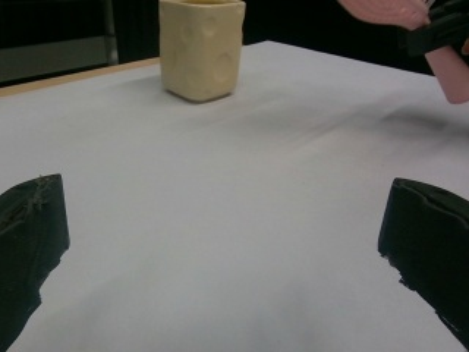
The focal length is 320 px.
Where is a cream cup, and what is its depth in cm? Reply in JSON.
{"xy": [201, 46], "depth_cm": 35.2}
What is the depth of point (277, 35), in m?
1.304
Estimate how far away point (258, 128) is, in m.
0.346
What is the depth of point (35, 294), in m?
0.075
